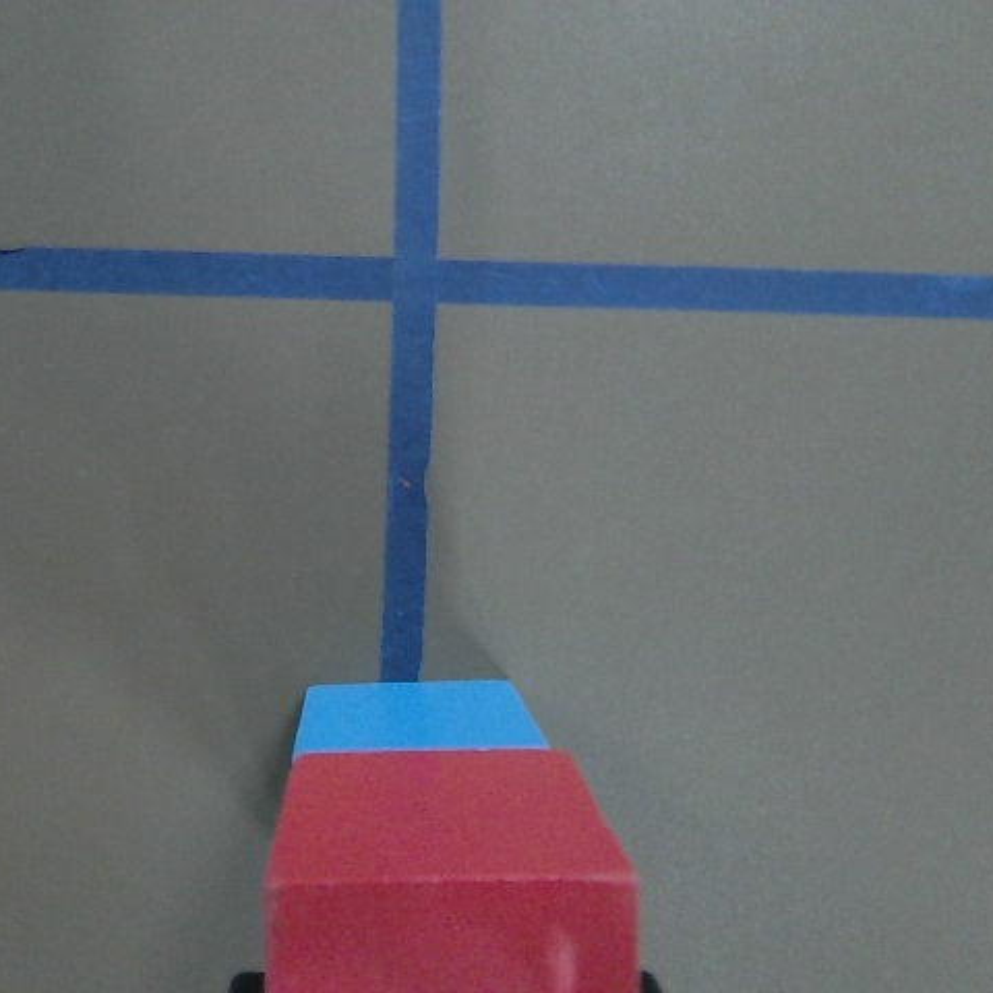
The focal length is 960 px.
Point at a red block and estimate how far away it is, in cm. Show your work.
Position in the image: (427, 869)
Endpoints: (269, 870), (634, 870)
Size in pixels = 634 - 269 = 365 px
Actual size ≈ 5.1 cm
Distance from the camera = focal length · actual size / size in pixels = 960 · 5.1 / 365 = 13.4 cm
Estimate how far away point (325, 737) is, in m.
0.194
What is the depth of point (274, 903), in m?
0.131
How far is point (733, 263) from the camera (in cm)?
22.3
